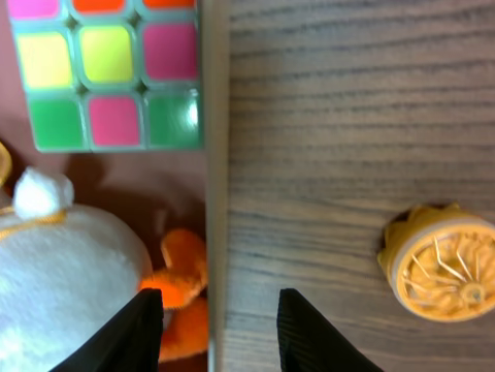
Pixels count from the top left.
### What is the Euclidean distance from the gripper fingertips to the yellow wheel @ column 449, row 256?
Approximately 4.4 in.

### Figure out the distance from the fingertips to the orange toy @ column 180, row 279.
Approximately 2.1 in.

